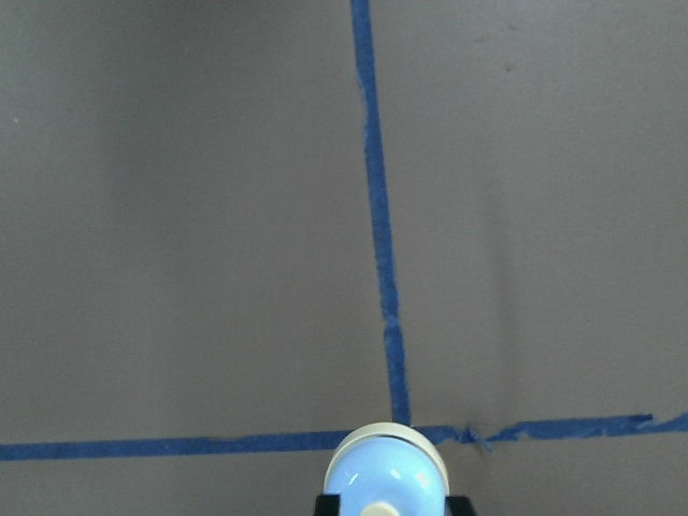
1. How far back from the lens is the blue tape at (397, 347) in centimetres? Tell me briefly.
26.4 centimetres.
